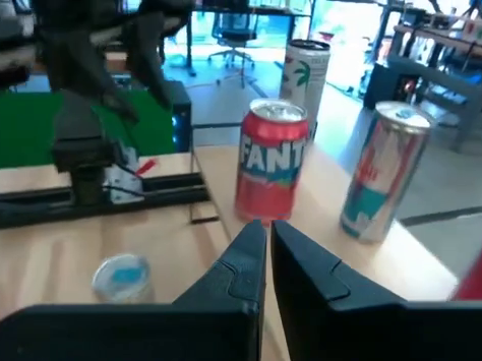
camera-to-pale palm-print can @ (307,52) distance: 15.5 inches.
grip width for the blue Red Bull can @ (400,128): 1.8 inches.
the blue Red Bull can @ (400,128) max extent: 5.3 inches.
